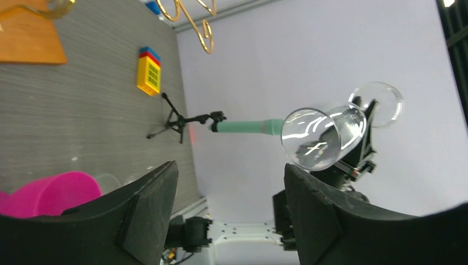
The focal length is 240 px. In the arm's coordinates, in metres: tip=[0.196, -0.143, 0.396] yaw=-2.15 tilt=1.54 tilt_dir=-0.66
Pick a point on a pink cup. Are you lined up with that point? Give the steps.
Pink cup: at (56, 193)
Spot straight below the gripper: left of the picture
Offset right in the picture ~ 0.078 m
Offset up in the picture ~ 0.043 m
Picture right, in the arm's axes = (cos(yaw), sin(yaw)) = (cos(-2.15), sin(-2.15)) = (-0.547, -0.837)
Picture up, in the arm's axes = (-sin(yaw), cos(yaw)) = (0.837, -0.547)
Move = offset right * picture right + offset up * picture up = 0.078 * (-0.547, -0.837) + 0.043 * (0.837, -0.547) = (-0.007, -0.089) m
Target = tip + move = (0.196, -0.143) + (-0.007, -0.089) = (0.189, -0.232) m
Length of the move = sqrt((-0.007)**2 + (-0.089)**2) = 0.089 m
Lined up (within 0.02 m)? 0.089 >= 0.02, so no
